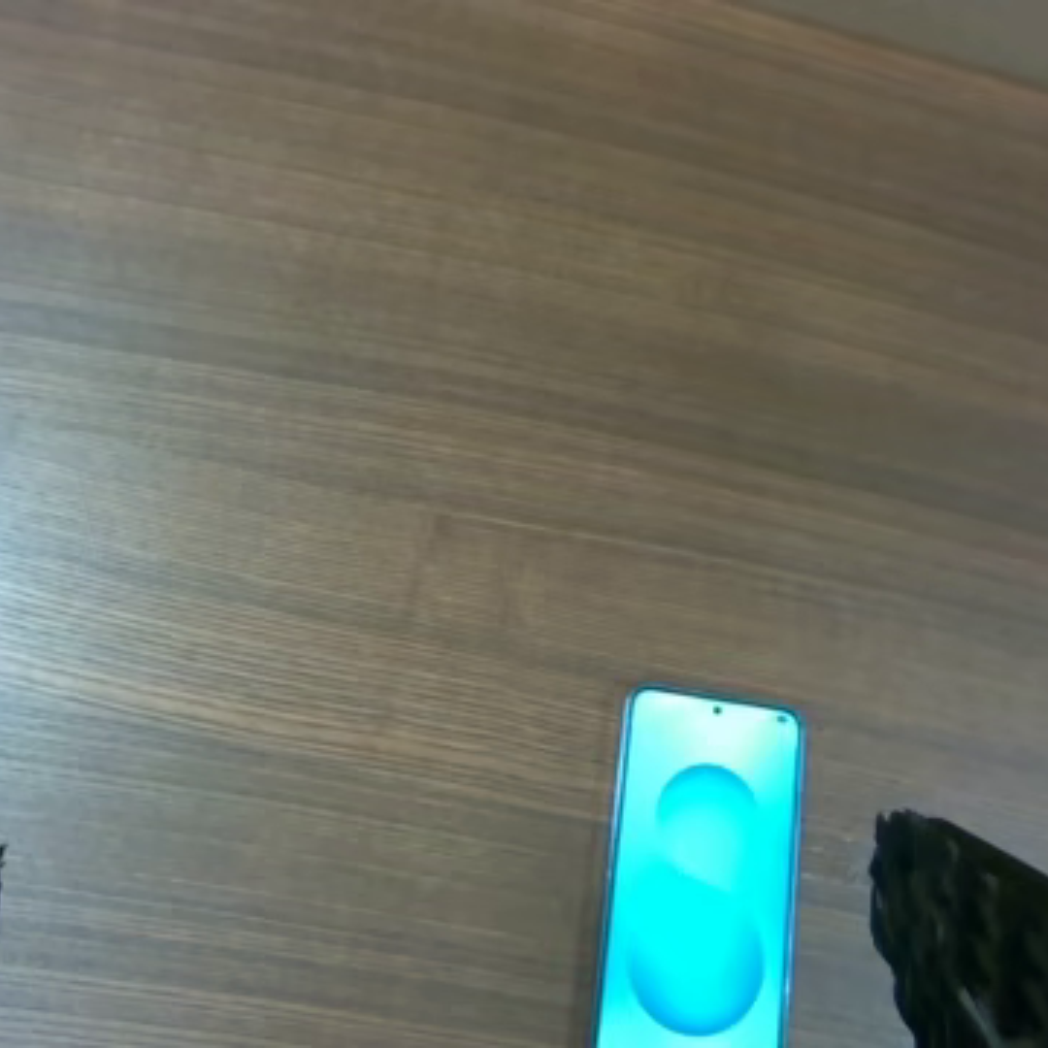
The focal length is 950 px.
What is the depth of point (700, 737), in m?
0.359
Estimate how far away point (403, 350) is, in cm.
39.3
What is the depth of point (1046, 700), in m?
0.390
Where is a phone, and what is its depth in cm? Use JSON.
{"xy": [705, 804], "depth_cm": 35.4}
